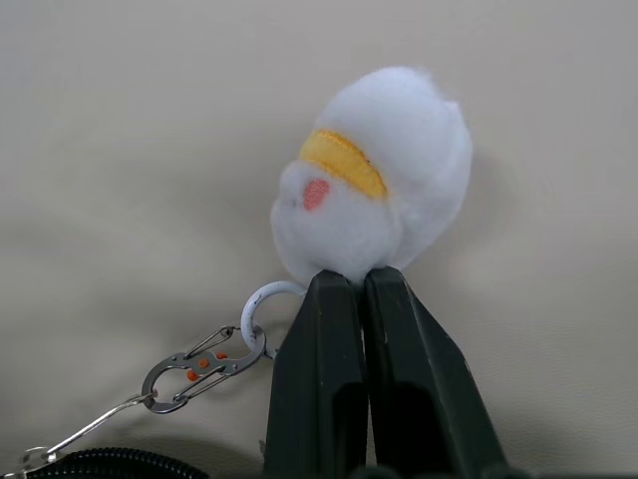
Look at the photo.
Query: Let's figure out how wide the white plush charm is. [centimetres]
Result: About 4.0 cm
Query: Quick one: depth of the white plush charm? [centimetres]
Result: About 8.8 cm
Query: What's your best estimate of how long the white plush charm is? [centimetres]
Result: About 5.7 cm
